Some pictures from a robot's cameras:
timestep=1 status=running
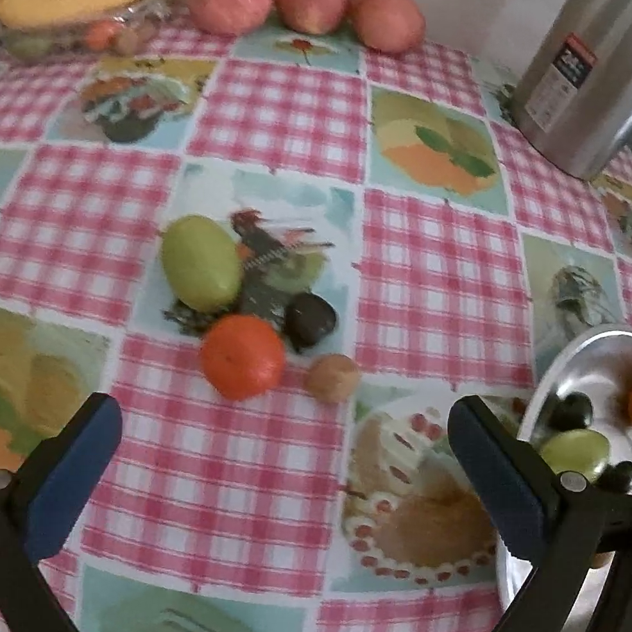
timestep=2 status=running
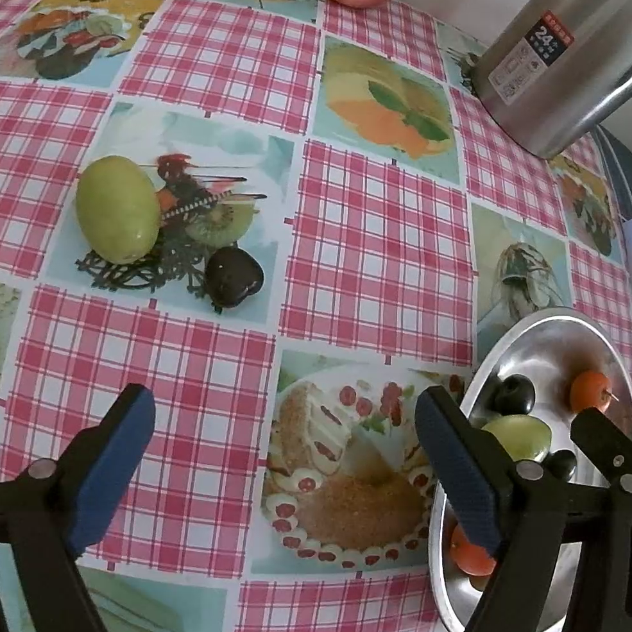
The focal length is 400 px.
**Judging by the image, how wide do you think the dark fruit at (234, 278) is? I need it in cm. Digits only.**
2.7

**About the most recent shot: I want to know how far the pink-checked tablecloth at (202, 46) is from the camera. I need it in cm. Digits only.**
23.2

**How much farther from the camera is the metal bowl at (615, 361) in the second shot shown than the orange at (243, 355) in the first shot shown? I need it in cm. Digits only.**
4.8

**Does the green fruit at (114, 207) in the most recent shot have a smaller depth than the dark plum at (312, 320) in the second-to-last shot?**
yep

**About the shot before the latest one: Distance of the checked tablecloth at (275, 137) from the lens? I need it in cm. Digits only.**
26.1

